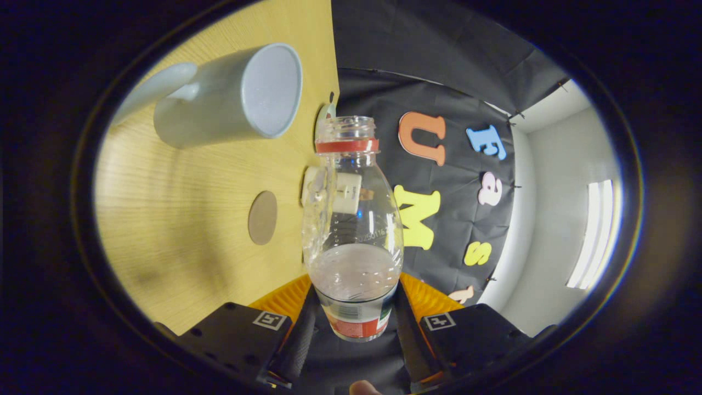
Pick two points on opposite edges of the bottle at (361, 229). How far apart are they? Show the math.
Actual span ≈ 5.6 cm
Opposite edges: (302, 229), (402, 229)
Span in pixels = 402 - 302 = 100 px
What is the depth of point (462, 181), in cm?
92.1
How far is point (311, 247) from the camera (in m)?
0.095
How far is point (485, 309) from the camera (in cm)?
6.0
